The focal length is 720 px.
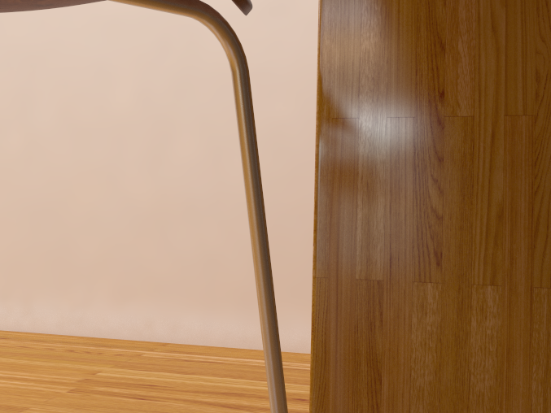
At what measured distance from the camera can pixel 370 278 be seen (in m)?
0.64

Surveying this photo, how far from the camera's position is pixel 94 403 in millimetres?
843

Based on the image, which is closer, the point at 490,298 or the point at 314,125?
the point at 490,298

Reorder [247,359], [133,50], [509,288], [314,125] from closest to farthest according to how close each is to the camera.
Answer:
[509,288] → [247,359] → [314,125] → [133,50]

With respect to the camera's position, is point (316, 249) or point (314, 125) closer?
point (316, 249)

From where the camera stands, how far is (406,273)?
0.63 m

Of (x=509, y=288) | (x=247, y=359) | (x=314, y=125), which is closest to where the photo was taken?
(x=509, y=288)

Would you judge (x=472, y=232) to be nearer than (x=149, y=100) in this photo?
Yes

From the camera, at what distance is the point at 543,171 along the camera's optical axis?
0.61 m

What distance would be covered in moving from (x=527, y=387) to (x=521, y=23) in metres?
0.30

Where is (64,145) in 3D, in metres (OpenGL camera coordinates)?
(-0.40, 0.12, -1.35)

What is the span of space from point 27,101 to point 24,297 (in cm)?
38

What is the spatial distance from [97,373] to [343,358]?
0.49 m

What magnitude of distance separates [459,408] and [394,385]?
0.06 m

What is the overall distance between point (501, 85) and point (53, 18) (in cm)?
100

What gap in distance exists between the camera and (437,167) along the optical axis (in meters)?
0.63

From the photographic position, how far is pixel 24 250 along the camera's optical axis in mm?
1362

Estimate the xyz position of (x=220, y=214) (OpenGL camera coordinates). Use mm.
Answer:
(-97, -14, -1275)

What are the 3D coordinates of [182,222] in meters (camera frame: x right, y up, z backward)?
(-0.17, -0.03, -1.29)

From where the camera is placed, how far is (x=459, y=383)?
0.62m

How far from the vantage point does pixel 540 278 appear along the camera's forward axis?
606 millimetres

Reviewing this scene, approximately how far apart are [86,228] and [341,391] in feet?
2.68

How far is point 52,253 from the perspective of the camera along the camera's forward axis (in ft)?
4.42
